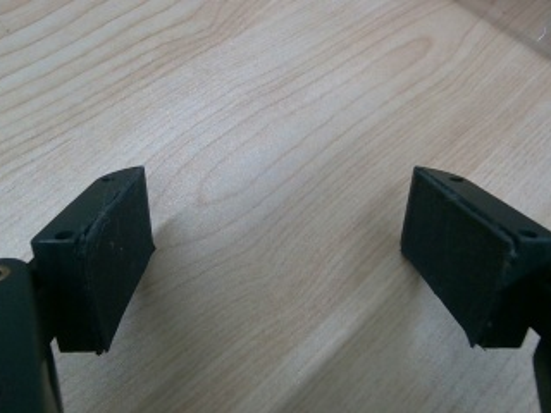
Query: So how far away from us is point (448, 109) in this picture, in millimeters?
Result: 129 millimeters
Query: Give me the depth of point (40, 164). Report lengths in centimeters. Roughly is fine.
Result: 11 centimeters
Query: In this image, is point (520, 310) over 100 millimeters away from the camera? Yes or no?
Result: no
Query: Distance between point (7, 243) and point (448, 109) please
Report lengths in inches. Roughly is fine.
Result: 6 inches
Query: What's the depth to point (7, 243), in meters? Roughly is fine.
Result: 0.10 meters
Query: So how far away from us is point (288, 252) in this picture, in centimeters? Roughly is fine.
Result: 10 centimeters
